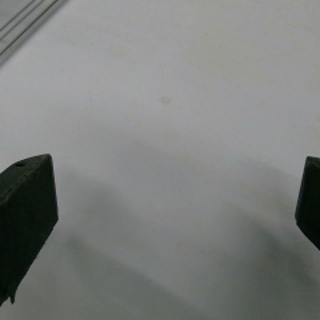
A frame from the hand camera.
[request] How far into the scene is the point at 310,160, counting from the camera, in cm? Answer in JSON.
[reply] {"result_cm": 8.8}
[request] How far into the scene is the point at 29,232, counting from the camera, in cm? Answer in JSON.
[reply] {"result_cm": 7.5}
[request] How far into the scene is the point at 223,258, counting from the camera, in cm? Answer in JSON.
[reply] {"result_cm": 10.8}
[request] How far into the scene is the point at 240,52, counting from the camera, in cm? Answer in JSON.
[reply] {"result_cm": 16.2}
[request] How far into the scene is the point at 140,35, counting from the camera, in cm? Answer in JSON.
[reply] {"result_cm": 16.5}
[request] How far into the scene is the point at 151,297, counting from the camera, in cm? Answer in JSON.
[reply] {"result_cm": 10.0}
